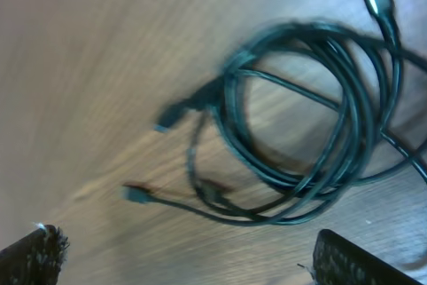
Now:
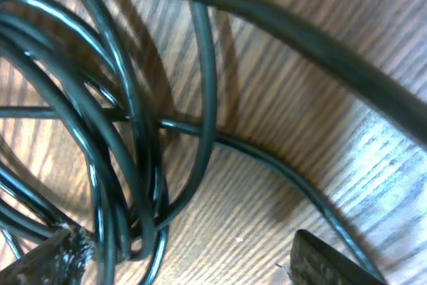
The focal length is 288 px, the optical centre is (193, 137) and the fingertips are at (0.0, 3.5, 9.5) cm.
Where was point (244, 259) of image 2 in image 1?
[361, 237]
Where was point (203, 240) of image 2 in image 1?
[341, 213]
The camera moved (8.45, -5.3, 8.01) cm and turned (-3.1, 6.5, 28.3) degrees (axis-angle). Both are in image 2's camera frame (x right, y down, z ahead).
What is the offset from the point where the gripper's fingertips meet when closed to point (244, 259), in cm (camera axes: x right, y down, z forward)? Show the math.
Match in image 1: (361, 237)
Lens distortion: small
Corrected for the turn = (361, 237) rotated by (3.1, -6.5, -28.3) degrees = (341, 138)
Parallax in y = 138 − 259 = -121 px
Pixels from centre = 138 − 137 = 1 px
Depth = (focal length × move down − pixels from centre × move ahead) / parallax = (288 × (-5.3) − 1 × 8.01) / (-121) = (-1526.4 − 8.01) / (-121) = -1534.41 / (-121) = 12.7 cm
Right of the camera = (x − centre x) × depth / focal length = (244 − 193) × 12.7 / 288 = 2.2 cm
Down from the camera = (y − centre y) × depth / focal length = (259 − 137) × 12.7 / 288 = 5.4 cm
Offset = (right, down, depth) − fingertips = (2.2, 5.4, 12.7) − (0.0, 3.5, 9.5) = (2.2, 1.9, 3.2) cm
Between the fingers? no
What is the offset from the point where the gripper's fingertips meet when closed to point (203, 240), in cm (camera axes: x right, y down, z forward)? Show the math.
Match in image 1: (341, 213)
Lens distortion: small
Corrected for the turn = (341, 213) rotated by (3.1, -6.5, -28.3) degrees = (315, 127)
Parallax in y = 127 − 240 = -113 px
Pixels from centre = 127 − 137 = -10 px
Depth = (focal length × move down − pixels from centre × move ahead) / parallax = (288 × (-5.3) − (-10) × 8.01) / (-113) = (-1526.4 − (-80.1)) / (-113) = -1446.3 / (-113) = 12.8 cm
Right of the camera = (x − centre x) × depth / focal length = (203 − 193) × 12.8 / 288 = 0.4 cm
Down from the camera = (y − centre y) × depth / focal length = (240 − 137) × 12.8 / 288 = 4.6 cm
Offset = (right, down, depth) − fingertips = (0.4, 4.6, 12.8) − (0.0, 3.5, 9.5) = (0.4, 1.1, 3.3) cm
Between the fingers? no
